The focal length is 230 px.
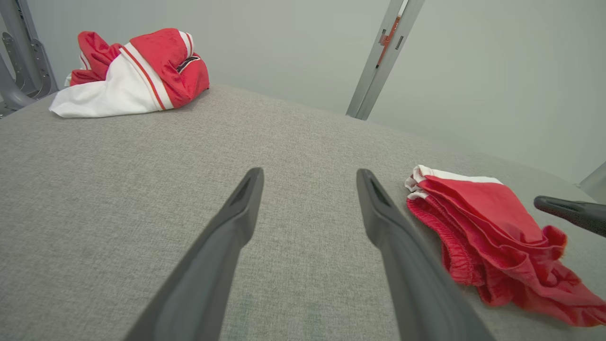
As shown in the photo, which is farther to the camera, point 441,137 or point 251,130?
point 441,137

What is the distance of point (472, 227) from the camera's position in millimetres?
198

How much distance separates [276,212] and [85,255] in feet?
0.461

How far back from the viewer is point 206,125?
0.947ft

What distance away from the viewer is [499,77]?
0.655 metres

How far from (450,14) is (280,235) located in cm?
70.3

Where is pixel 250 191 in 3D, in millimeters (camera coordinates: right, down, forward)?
(-20, 11, 90)

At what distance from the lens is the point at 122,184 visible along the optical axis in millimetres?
197

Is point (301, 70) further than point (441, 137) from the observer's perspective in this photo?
No

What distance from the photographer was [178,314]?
0.173 ft

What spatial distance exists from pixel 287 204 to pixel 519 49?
2.652ft

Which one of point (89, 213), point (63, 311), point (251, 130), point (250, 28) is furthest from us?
point (250, 28)

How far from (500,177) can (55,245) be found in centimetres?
57.2

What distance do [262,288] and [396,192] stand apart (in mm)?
187

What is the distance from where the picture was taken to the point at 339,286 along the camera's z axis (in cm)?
17.8

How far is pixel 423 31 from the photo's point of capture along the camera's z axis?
599 mm

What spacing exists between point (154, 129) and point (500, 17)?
822 mm

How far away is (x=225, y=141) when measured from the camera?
27.3cm

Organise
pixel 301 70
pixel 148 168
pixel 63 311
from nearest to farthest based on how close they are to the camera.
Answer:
pixel 63 311
pixel 148 168
pixel 301 70

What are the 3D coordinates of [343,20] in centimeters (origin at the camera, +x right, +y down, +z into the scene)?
(10.9, -37.1, 59.2)

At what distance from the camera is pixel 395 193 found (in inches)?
10.69

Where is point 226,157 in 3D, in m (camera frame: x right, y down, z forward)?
(-0.082, -0.007, 0.253)

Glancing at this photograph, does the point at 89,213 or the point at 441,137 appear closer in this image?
the point at 89,213
